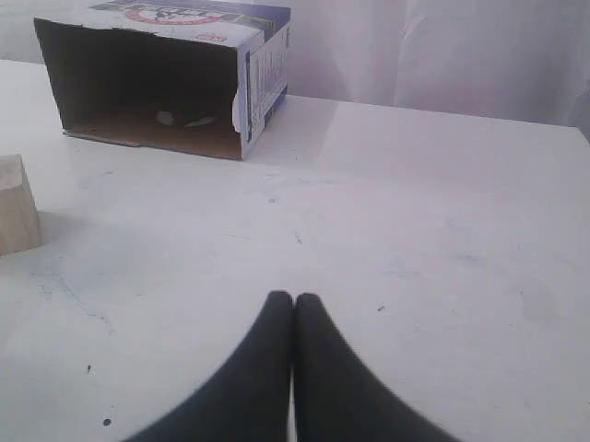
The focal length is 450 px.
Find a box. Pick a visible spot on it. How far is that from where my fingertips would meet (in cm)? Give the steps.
Where the fingertips would meet: pixel (292, 322), depth ≈ 12.0 cm
Box: pixel (165, 79), depth ≈ 70.4 cm
Forward = object depth - fingertip depth = 70.4 - 12.0 = 58.4 cm
Right of the fingertips ≈ -19.8 cm
Down from the fingertips ≈ -22.1 cm
Straight-line distance = sqrt(forward^2 + right^2 + down^2) = sqrt(58.4^2 + (-19.8)^2 + (-22.1)^2) = 65.5 cm
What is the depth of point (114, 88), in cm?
63.6
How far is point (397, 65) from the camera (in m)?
0.750
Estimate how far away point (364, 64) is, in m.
0.760
